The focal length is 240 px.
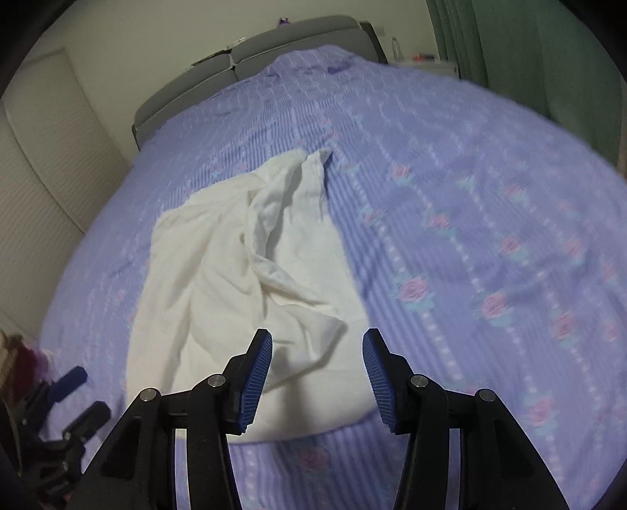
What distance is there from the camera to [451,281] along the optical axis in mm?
157

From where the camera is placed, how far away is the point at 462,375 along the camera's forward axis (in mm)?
123

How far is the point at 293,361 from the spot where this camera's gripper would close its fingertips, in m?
0.029

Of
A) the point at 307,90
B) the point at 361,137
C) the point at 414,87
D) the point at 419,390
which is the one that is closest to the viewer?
the point at 419,390

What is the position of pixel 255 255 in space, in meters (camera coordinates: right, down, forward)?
(-0.047, -0.011, 0.179)

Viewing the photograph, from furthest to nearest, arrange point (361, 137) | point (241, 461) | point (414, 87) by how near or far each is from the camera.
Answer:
point (414, 87) → point (361, 137) → point (241, 461)

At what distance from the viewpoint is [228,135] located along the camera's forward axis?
52.8cm

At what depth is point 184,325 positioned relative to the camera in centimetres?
17.9

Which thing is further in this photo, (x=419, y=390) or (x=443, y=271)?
(x=443, y=271)

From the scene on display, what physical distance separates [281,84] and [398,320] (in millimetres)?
1031

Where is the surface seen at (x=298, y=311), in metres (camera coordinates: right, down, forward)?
(-0.013, 0.028, 0.164)

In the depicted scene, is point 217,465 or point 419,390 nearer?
point 217,465

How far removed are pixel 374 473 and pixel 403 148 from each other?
1.058 feet

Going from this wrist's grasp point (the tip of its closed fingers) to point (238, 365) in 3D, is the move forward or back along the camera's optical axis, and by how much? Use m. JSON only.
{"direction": "back", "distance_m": 0.041}

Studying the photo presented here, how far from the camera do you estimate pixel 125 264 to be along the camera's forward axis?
312 millimetres

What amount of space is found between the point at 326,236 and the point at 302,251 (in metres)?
0.025

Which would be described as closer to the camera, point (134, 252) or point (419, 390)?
point (419, 390)

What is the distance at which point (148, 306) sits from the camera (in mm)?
200

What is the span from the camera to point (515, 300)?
0.133 meters

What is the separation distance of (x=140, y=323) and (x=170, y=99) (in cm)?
178.6

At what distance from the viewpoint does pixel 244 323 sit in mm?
161

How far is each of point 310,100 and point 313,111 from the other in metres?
0.118

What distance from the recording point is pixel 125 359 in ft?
0.661

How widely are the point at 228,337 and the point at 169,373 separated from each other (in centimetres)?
7.0

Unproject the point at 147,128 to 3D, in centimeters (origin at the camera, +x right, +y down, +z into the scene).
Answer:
(-125.0, -104.5, 122.4)

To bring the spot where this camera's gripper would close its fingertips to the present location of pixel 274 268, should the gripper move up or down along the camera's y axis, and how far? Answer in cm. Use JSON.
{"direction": "up", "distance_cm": 3.8}

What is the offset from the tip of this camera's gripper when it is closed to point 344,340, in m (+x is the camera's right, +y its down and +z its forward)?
(0.017, 0.010, 0.024)
